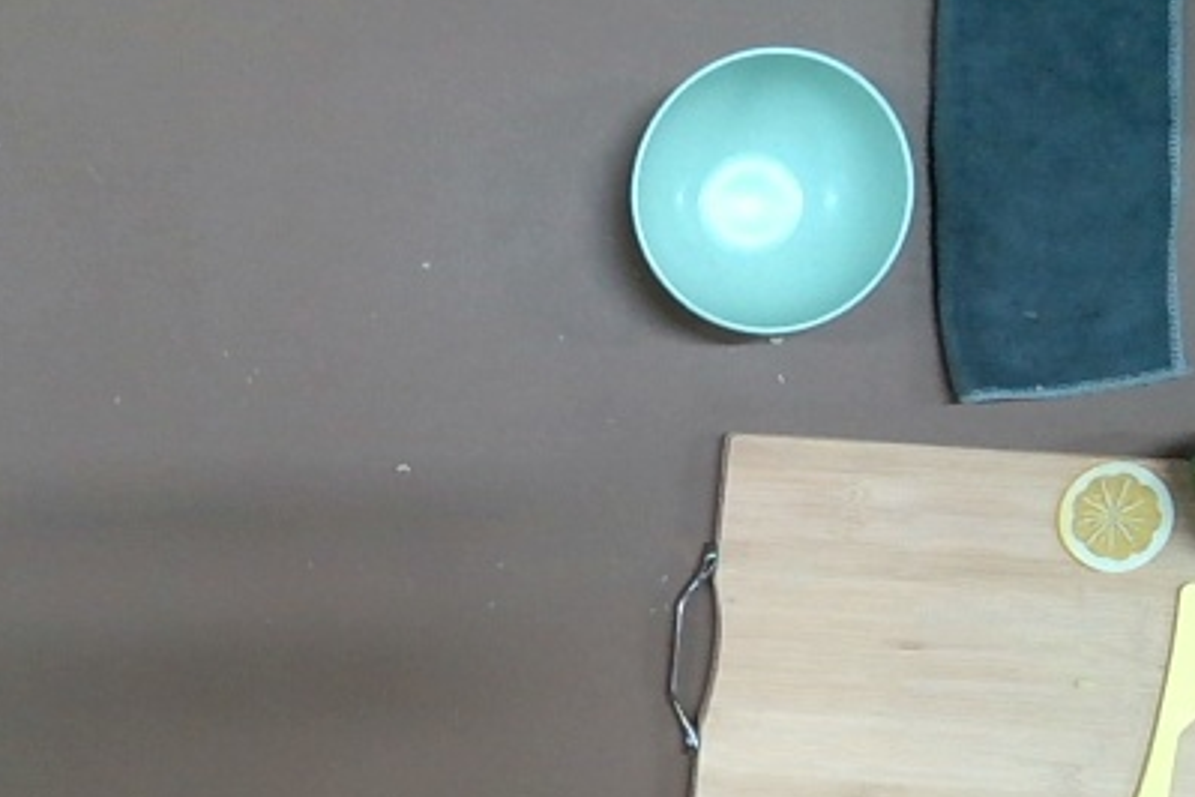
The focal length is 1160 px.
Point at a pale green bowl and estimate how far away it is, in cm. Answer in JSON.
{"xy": [774, 193], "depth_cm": 58.7}
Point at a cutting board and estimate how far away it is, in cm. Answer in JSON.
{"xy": [932, 690], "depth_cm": 62.1}
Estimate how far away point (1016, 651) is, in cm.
61.6
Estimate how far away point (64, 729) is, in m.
0.658
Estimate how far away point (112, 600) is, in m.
0.646
